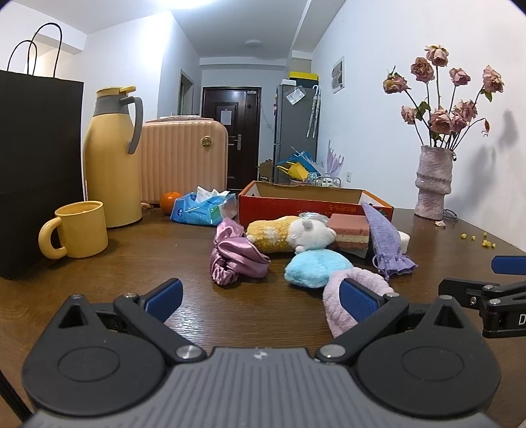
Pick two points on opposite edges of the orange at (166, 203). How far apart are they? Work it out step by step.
Actual size ≈ 5.7 cm
Edges: (162, 211), (174, 191)
Apparent size = √((174 − 162)² + (211 − 191)²) = 23 px
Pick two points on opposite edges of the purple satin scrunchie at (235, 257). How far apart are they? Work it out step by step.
Actual size ≈ 7.6 cm
Edges: (213, 249), (269, 260)
Apparent size = √((269 − 213)² + (260 − 249)²) = 57 px
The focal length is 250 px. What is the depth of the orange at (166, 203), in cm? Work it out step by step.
Depth = focal length × actual size / apparent size = 250 × 5.7 / 23 = 62.0 cm
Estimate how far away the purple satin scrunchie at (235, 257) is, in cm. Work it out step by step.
Depth = focal length × actual size / apparent size = 250 × 7.6 / 57 = 33.3 cm
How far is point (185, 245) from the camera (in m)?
0.414
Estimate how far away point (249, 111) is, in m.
4.494
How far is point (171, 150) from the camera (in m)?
0.602
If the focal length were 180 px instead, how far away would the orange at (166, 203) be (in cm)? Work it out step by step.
Depth = focal length × actual size / apparent size = 180 × 5.7 / 23 = 44.6 cm
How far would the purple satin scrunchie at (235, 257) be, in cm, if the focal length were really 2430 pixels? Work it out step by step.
Depth = focal length × actual size / apparent size = 2430 × 7.6 / 57 = 324.0 cm
